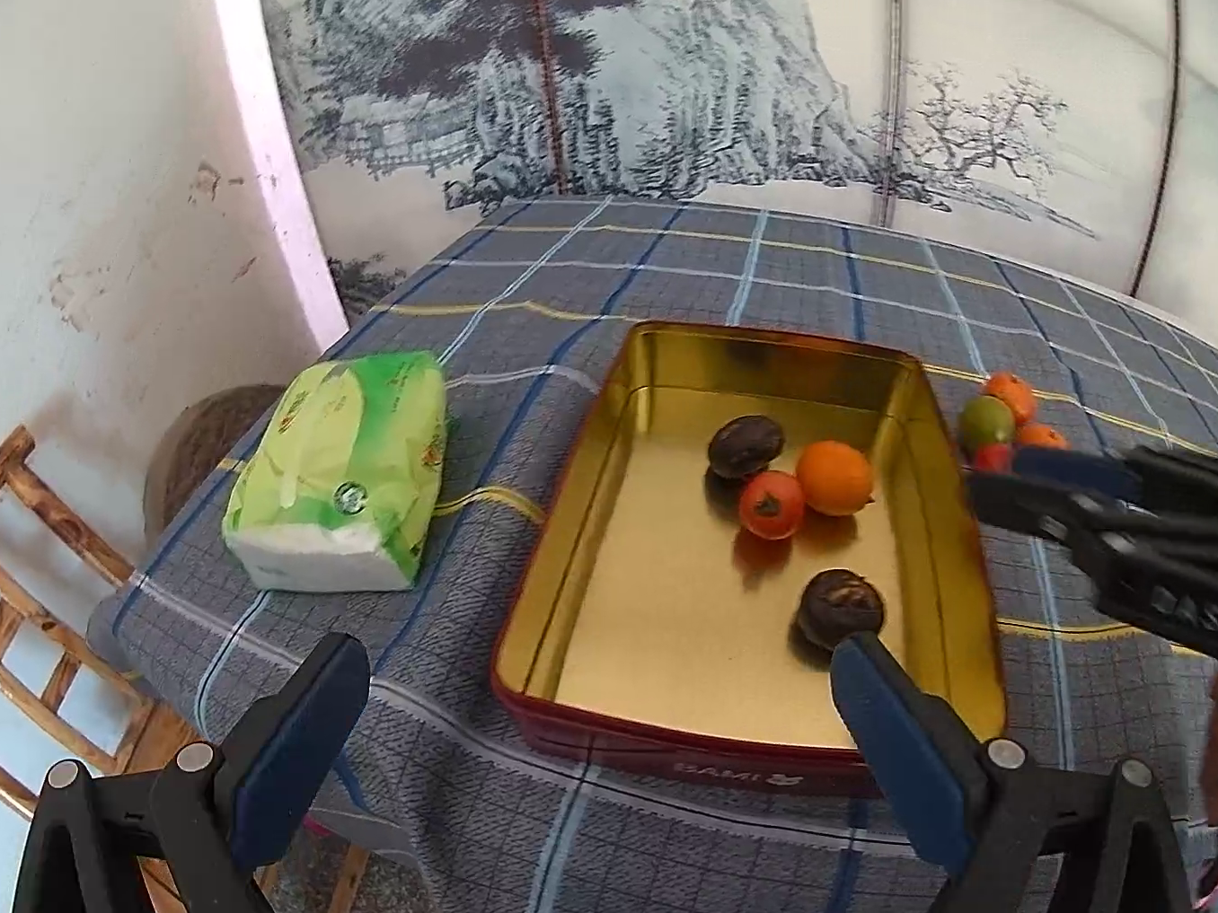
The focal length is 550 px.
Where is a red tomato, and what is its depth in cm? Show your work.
Pixel: (772, 502)
Endpoints: (771, 470), (771, 539)
Span in pixels = 539 - 470 = 69 px
Actual span ≈ 3.2 cm
Distance = focal length * actual span / span in pixels = 550 * 3.2 / 69 = 25.5 cm
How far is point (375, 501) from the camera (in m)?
0.245
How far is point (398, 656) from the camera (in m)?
0.199
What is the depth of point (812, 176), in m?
0.685
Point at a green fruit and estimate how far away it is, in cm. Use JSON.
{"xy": [986, 421], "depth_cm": 27.2}
